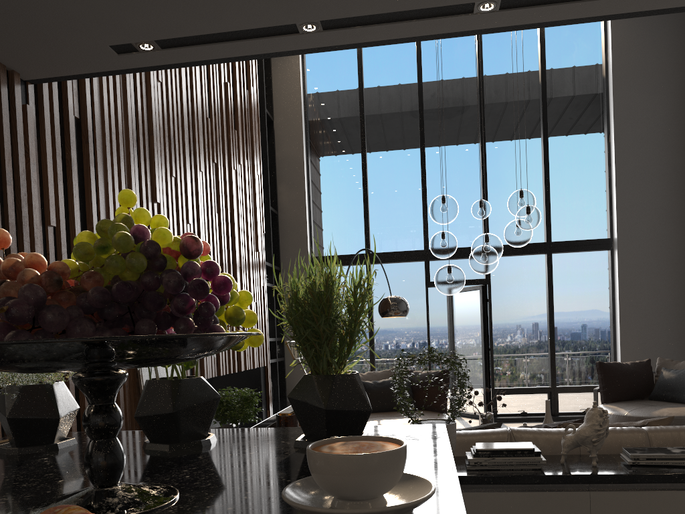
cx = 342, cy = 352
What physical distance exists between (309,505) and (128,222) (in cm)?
37

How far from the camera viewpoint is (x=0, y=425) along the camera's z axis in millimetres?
2593

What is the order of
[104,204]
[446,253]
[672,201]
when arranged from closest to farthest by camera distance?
[104,204] → [446,253] → [672,201]

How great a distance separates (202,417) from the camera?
3.33ft

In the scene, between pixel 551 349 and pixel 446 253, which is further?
pixel 551 349

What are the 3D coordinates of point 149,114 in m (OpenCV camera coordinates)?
(-1.38, -1.70, 4.17)

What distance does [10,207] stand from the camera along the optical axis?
2709 millimetres

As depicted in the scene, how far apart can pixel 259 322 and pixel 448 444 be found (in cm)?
601

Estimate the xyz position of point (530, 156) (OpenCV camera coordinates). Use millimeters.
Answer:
(2685, -2786, 8350)

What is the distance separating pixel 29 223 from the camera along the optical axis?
9.41 ft

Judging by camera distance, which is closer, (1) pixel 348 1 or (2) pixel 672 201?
(1) pixel 348 1

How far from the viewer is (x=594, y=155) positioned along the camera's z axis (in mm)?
8236

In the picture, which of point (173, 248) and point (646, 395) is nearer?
point (173, 248)

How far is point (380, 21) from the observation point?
2486mm

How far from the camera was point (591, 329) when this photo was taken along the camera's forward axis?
8323 millimetres

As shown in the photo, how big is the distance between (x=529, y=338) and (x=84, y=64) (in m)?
7.01

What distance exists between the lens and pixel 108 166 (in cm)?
357

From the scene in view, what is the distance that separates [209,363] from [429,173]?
4983mm

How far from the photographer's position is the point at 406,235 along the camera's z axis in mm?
8631

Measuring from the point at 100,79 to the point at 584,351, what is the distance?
23.2ft

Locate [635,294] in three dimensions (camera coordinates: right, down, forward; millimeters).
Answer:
(3994, -793, 7973)

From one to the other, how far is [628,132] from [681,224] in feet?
4.70

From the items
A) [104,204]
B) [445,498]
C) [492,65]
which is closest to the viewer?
[445,498]
